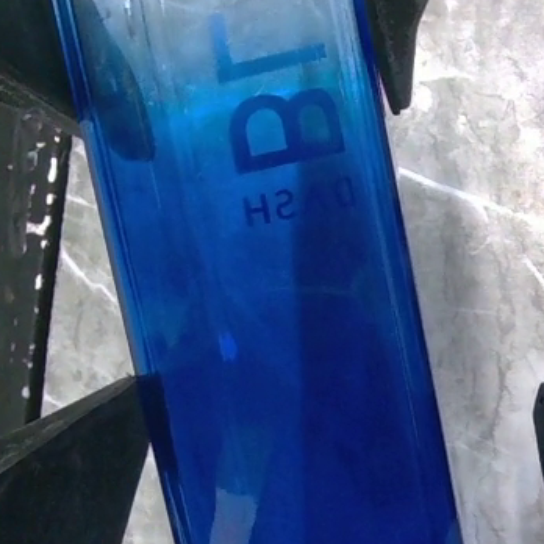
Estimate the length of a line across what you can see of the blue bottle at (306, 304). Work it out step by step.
Real size ~ 5.5 cm
Opposite edges: (131, 339), (414, 284)
Size in the image = sqrt((414 - 131)**2 + (339 - 284)**2) = 288 px
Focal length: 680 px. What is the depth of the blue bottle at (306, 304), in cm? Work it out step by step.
Depth = focal length * real size / size in the image = 680 * 5.5 / 288 = 13.0 cm
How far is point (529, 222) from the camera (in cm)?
21.6
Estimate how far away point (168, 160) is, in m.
0.125
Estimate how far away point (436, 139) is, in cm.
22.6
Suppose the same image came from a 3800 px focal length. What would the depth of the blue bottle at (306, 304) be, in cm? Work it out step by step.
Depth = focal length * real size / size in the image = 3800 * 5.5 / 288 = 72.6 cm
